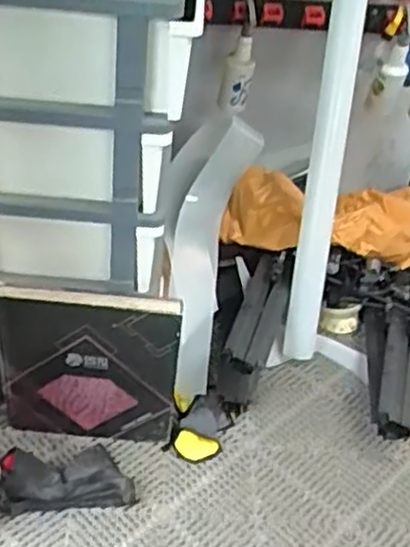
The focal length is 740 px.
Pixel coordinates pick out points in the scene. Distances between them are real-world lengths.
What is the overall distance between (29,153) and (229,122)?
612 mm

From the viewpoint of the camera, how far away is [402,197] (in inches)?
72.31

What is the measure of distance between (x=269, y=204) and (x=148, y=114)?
2.079 ft

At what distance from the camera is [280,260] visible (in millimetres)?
1675

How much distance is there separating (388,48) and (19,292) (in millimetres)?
901

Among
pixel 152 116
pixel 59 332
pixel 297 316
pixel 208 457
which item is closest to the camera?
pixel 152 116

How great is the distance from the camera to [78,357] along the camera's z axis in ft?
4.60

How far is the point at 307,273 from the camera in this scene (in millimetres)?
1675

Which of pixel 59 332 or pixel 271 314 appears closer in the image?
pixel 59 332

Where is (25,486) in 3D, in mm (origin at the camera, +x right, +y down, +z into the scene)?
(-353, 419, 1410)

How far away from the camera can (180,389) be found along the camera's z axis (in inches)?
63.12

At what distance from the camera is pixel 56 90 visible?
3.554ft

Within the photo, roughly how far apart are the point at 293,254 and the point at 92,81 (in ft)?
2.49

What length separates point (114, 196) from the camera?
3.944 ft

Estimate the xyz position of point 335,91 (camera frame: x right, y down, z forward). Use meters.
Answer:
(0.266, -0.373, 1.559)

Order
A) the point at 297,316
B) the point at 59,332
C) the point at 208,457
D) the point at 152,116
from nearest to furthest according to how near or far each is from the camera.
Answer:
the point at 152,116 → the point at 59,332 → the point at 208,457 → the point at 297,316

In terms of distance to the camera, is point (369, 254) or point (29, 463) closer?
point (29, 463)

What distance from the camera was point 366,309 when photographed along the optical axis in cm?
170.5

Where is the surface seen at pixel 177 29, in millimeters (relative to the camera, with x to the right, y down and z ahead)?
(-38, -332, 1021)

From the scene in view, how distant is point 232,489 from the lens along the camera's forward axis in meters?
1.50

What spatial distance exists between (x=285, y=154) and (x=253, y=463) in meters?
0.75

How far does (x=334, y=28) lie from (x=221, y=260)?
0.56 meters
